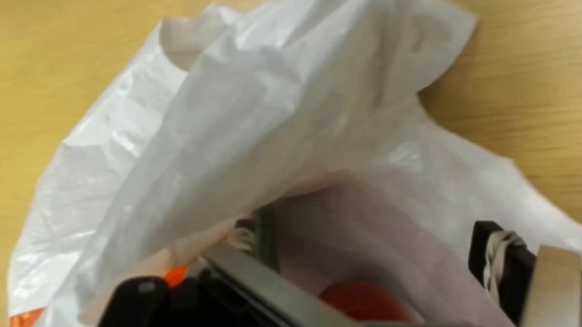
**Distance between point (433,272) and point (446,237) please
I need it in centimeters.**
2.4

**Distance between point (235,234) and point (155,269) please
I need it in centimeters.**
3.7

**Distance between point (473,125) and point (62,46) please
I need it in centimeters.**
36.0

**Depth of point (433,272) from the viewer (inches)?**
9.2

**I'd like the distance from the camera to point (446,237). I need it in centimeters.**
22.6

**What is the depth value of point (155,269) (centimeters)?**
15.1

